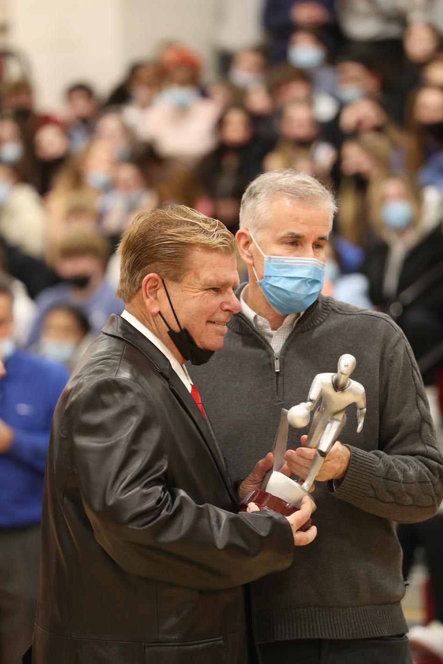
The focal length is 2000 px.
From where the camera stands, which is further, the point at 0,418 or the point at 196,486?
the point at 0,418

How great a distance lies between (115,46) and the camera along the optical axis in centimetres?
2254

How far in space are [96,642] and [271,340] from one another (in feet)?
4.65

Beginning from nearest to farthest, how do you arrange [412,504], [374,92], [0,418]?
[412,504], [0,418], [374,92]

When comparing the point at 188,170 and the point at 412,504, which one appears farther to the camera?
the point at 188,170

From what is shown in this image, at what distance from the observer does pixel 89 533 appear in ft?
14.4

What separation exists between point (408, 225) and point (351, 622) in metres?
7.70

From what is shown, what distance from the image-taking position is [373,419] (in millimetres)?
5246

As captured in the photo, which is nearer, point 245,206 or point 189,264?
point 189,264

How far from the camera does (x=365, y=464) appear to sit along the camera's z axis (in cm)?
492

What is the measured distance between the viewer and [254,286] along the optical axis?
567cm

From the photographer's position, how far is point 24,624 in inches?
351

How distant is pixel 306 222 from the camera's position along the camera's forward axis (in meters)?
5.34

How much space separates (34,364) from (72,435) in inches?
191

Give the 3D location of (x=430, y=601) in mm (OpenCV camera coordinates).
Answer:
(994, 1284, 9525)

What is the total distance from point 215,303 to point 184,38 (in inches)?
754

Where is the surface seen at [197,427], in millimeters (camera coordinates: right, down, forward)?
(-55, 223, 4680)

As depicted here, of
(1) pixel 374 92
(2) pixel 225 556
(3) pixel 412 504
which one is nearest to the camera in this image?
(2) pixel 225 556

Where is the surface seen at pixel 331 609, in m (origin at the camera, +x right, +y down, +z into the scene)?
(0.28, 0.71, 5.11)

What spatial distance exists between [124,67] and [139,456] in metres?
18.6

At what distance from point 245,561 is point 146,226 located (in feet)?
2.76

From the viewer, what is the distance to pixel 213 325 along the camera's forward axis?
4.73 m

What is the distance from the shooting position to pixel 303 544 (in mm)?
4645
